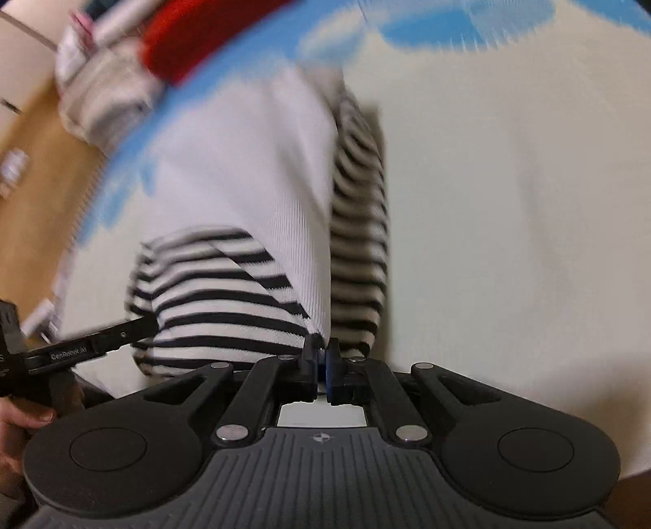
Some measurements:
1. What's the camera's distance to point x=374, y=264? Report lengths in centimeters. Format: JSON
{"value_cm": 18.9}
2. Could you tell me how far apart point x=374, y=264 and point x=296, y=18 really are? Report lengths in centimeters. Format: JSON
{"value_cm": 69.7}
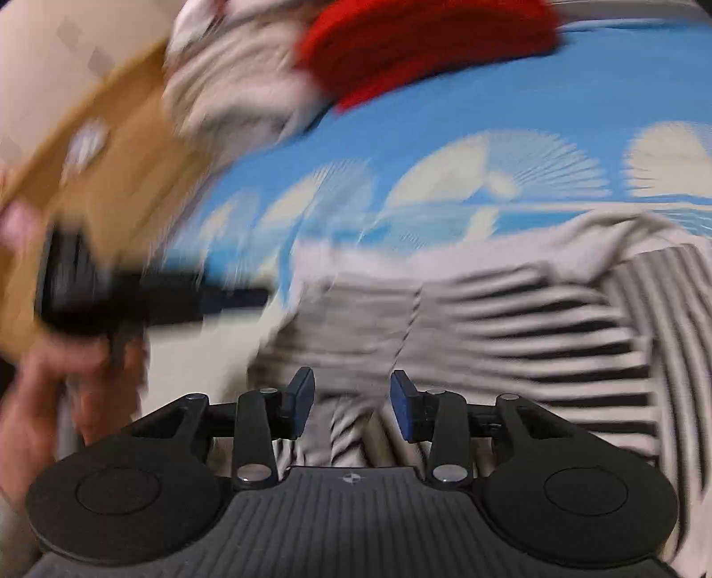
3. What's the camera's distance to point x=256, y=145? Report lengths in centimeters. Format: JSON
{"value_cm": 90.2}
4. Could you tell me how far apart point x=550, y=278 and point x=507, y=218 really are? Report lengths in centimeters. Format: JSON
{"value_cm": 11.2}
